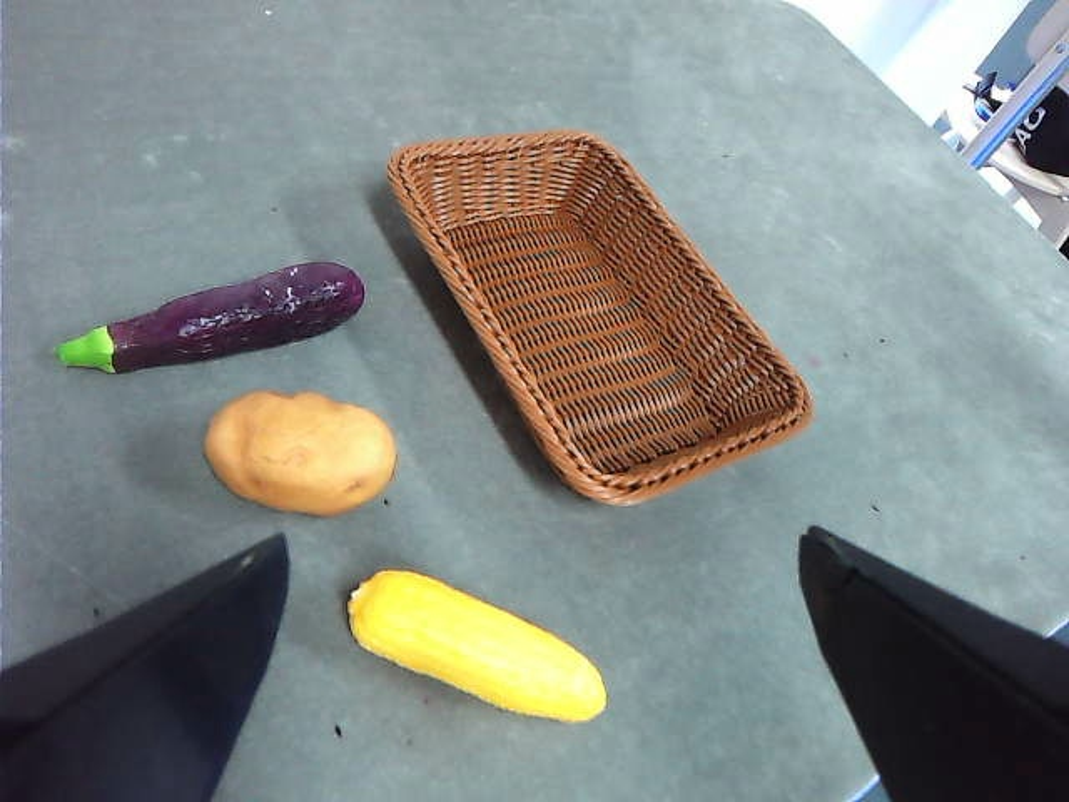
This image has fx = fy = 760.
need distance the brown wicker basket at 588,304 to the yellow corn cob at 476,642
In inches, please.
11.3

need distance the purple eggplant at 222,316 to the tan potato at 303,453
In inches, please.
4.6

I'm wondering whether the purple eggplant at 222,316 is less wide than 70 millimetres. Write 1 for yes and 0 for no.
1

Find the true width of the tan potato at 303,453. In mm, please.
61

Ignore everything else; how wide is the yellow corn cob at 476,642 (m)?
0.042

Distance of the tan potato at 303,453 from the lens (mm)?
375

